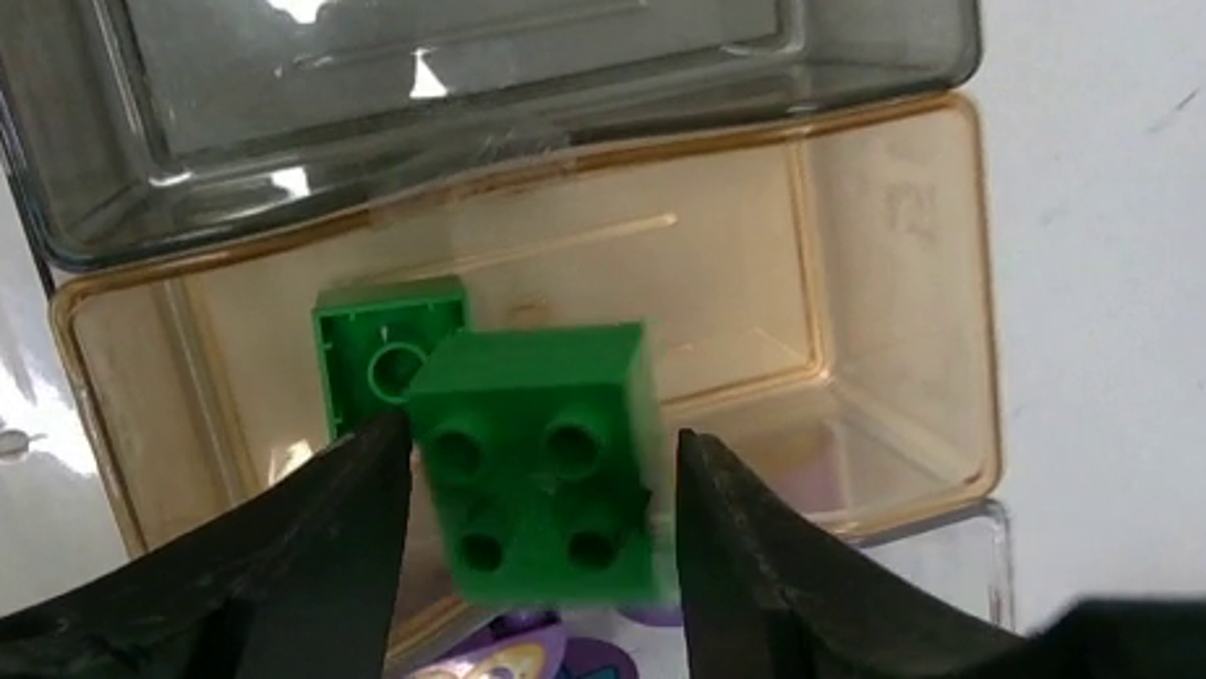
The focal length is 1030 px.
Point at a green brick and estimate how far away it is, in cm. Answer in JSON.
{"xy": [546, 487], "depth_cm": 15.3}
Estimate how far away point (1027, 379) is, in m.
0.275
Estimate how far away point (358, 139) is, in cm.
22.3
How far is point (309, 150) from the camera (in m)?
0.221
